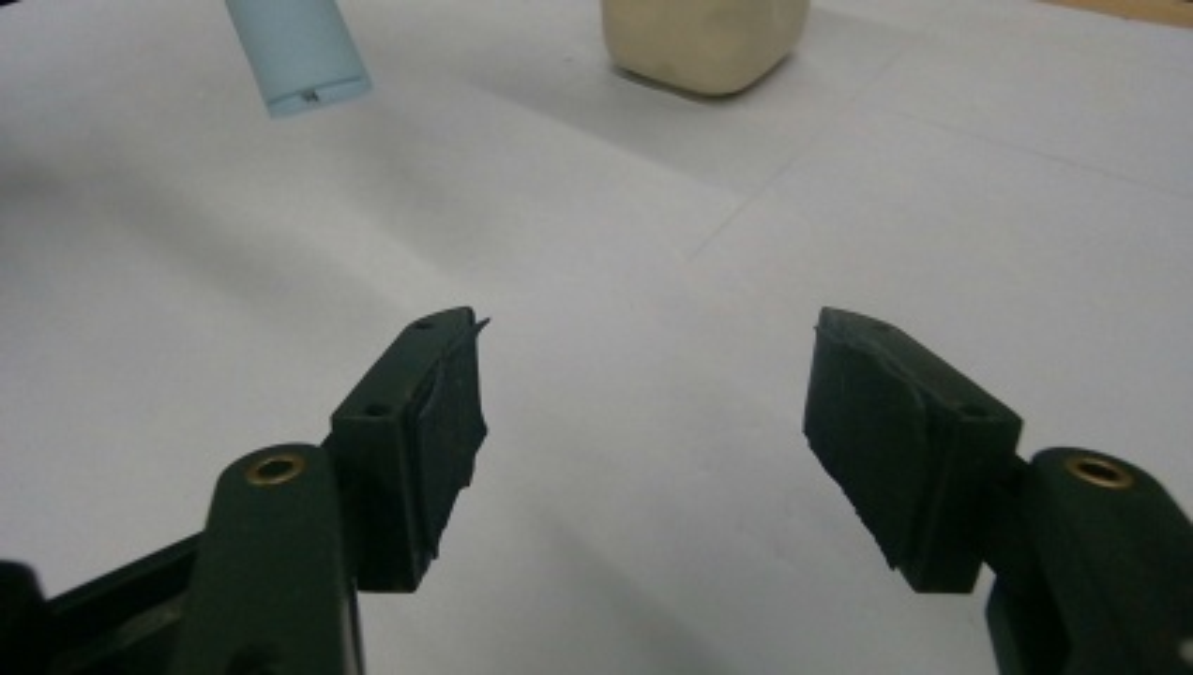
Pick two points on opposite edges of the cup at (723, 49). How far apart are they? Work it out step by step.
Actual span ≈ 8.5 cm
Edges: (609, 49), (792, 49)
Span in pixels = 792 - 609 = 183 px
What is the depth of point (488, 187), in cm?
24.9
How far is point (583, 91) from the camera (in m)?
0.295
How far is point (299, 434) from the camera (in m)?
0.177
